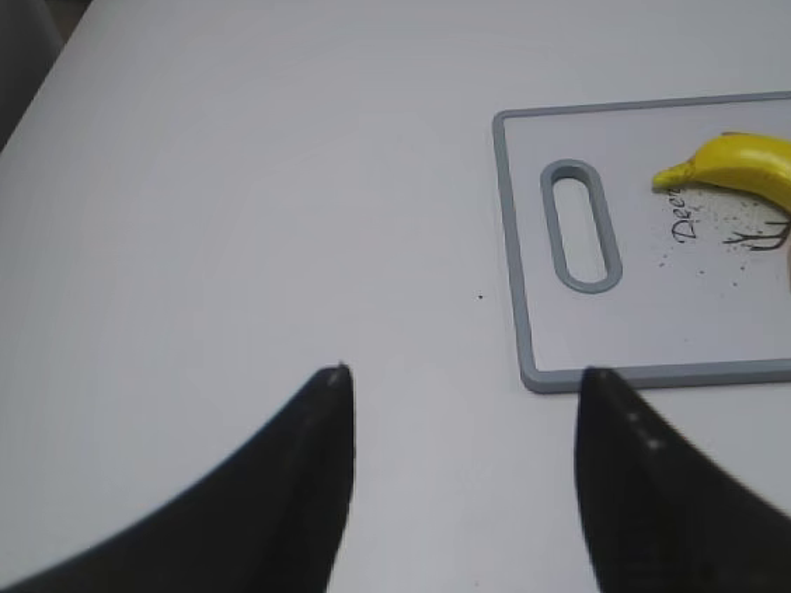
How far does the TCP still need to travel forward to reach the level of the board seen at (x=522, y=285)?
27.4 cm
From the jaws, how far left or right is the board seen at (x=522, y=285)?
3.8 cm right
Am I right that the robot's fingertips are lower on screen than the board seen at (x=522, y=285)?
yes
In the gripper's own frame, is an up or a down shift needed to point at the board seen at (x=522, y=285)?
down
